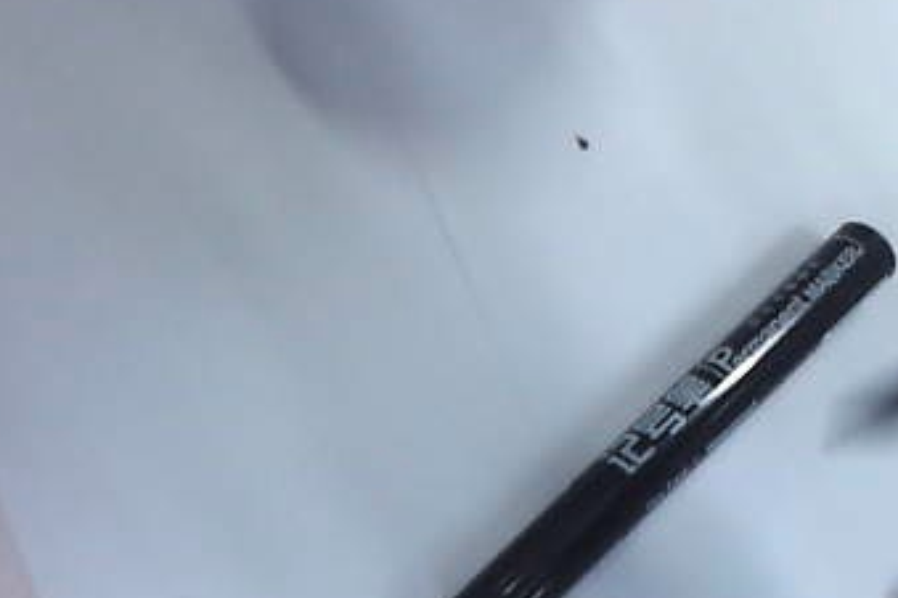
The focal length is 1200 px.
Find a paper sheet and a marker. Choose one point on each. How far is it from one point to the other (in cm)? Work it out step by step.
Paper sheet: at (292, 289), depth ≈ 24.9 cm
Marker: at (655, 451), depth ≈ 25.8 cm
Offset across the image ≈ 8.3 cm
Depth offset = 25.8 − 24.9 = 0.9 cm
Total distance = √(offset across the image² + depth offset²) = √(8.3² + 0.9²) = 8.3 cm
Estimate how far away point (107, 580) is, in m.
0.221
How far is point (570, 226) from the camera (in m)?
0.279
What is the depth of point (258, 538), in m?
0.234
